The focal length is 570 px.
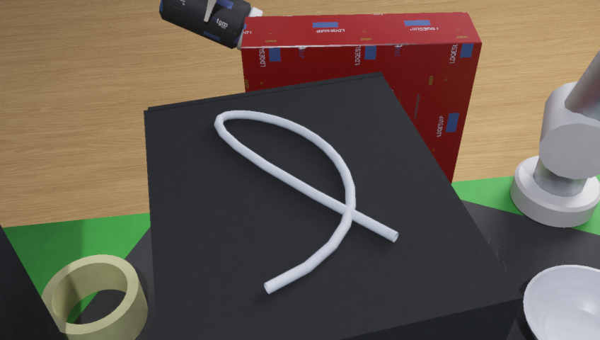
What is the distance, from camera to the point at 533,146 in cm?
213.1

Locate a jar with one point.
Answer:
(218,21)

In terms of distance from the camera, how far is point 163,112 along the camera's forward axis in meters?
0.448

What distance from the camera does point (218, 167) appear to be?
1.311ft

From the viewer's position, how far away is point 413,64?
1.640 ft

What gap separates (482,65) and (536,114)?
387 mm

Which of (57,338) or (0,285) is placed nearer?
(0,285)

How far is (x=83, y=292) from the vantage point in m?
0.634

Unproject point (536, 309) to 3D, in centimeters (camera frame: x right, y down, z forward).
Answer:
(24.8, 14.6, 59.8)

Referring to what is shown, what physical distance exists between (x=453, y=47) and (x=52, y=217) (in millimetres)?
1746

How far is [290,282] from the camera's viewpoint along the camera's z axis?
1.069 ft

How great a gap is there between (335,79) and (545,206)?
0.356m

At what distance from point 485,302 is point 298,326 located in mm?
104

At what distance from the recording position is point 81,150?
2174mm

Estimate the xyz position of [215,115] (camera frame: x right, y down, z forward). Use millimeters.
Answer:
(-66, -42, 444)

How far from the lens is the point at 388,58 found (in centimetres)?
49.6

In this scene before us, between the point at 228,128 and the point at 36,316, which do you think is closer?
the point at 228,128

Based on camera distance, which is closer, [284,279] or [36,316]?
[284,279]
